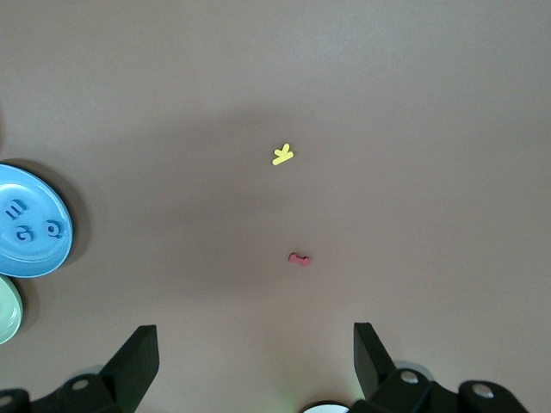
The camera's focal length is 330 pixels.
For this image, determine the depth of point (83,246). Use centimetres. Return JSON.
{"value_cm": 56.7}
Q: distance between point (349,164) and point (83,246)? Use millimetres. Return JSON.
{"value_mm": 464}
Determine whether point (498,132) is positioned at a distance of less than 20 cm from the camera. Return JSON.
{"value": false}
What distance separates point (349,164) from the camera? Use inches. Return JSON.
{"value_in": 20.0}
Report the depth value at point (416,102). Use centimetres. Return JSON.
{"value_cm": 47.2}
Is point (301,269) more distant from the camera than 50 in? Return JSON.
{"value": false}
